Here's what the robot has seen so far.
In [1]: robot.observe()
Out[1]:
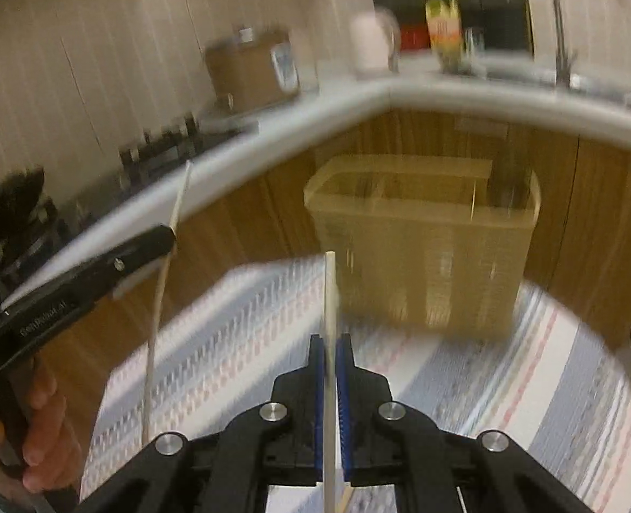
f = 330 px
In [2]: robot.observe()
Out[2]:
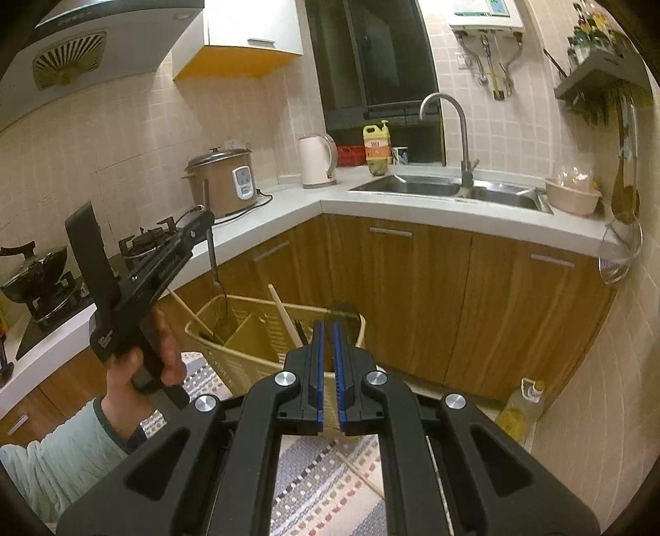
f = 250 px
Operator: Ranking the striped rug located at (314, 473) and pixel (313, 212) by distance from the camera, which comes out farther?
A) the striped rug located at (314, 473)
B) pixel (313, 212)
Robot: B
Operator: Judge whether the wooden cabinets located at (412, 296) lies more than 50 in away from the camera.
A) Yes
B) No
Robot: B
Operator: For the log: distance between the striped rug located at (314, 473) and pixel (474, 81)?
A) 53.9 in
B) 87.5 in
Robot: A
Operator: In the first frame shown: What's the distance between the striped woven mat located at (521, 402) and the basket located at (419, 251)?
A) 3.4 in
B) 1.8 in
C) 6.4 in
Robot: C
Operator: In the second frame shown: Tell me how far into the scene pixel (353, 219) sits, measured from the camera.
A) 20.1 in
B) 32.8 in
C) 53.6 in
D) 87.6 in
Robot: B
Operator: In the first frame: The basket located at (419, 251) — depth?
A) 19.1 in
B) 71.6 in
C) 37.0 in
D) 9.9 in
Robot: D
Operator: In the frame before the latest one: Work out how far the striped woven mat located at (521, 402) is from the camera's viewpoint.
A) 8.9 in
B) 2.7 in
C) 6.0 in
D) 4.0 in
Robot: A
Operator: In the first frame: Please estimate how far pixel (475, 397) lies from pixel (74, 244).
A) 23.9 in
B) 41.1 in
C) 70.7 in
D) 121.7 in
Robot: A
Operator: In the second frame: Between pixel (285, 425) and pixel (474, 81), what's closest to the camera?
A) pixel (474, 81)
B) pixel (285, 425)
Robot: B
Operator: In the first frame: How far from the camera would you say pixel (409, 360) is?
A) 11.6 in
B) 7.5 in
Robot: A
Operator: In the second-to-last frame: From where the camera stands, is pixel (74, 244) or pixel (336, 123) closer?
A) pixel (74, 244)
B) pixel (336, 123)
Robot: A
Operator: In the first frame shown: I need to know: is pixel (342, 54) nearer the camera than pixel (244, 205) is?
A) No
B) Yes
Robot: A
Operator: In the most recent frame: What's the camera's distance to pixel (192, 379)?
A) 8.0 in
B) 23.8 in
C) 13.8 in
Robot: C
